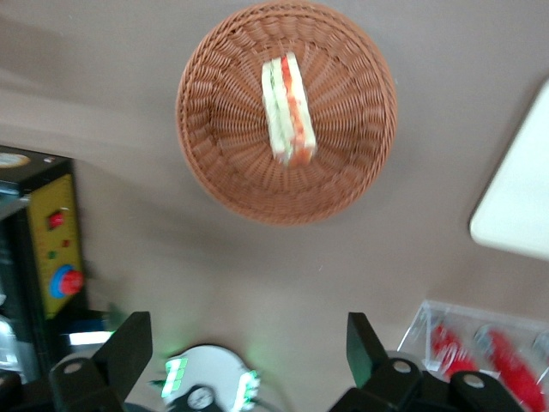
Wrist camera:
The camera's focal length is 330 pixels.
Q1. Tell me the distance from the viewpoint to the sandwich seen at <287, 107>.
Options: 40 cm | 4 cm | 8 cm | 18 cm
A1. 40 cm

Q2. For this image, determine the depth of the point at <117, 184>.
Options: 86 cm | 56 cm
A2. 56 cm

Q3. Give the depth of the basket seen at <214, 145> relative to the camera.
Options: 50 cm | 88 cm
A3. 50 cm

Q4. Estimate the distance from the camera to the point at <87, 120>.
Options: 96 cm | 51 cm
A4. 51 cm

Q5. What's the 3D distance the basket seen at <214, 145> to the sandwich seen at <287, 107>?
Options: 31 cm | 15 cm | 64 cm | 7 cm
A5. 15 cm

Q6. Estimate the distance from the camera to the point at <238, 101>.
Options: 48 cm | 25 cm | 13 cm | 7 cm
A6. 48 cm

